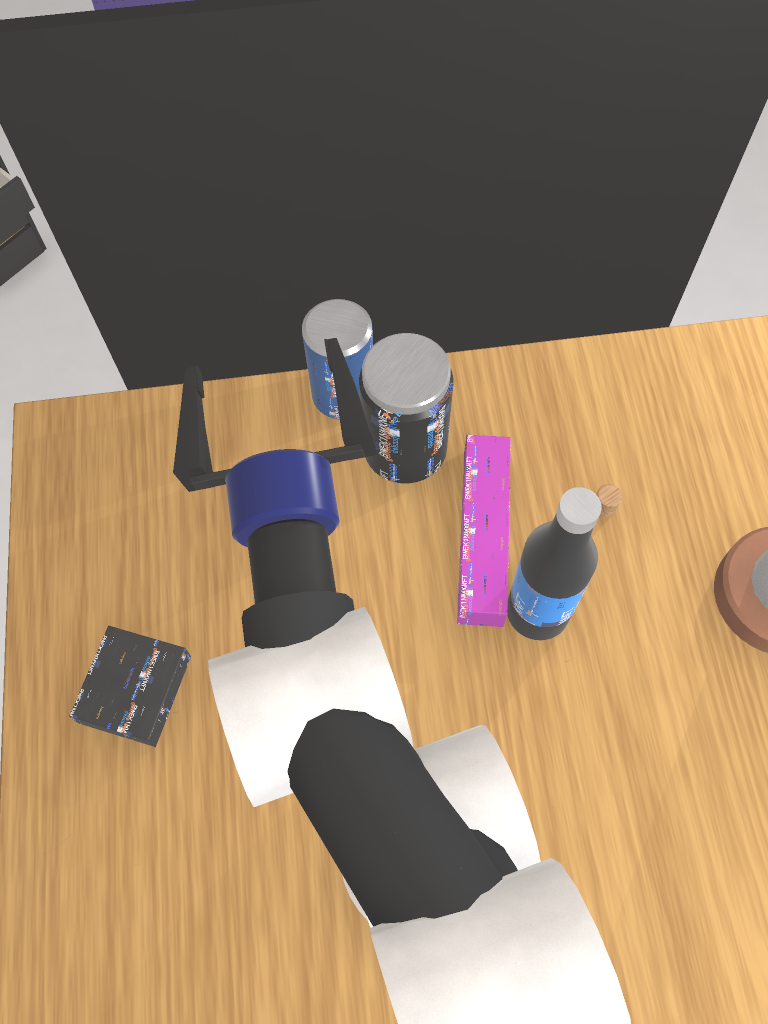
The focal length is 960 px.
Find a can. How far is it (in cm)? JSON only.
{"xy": [350, 338], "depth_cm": 89.0}
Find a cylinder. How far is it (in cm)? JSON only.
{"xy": [609, 499], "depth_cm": 92.5}
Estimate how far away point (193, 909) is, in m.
0.800
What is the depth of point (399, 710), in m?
0.628
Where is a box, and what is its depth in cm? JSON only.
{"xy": [131, 686], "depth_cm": 85.0}
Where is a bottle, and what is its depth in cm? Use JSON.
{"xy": [555, 567], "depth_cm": 75.2}
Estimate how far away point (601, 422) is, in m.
0.989
